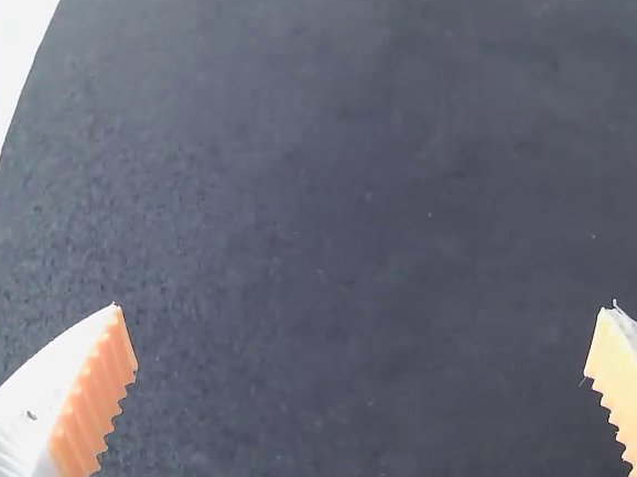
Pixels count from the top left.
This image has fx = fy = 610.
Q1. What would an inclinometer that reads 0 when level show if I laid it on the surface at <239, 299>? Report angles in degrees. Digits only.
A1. 0

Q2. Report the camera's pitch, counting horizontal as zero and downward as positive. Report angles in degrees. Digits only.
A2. 59

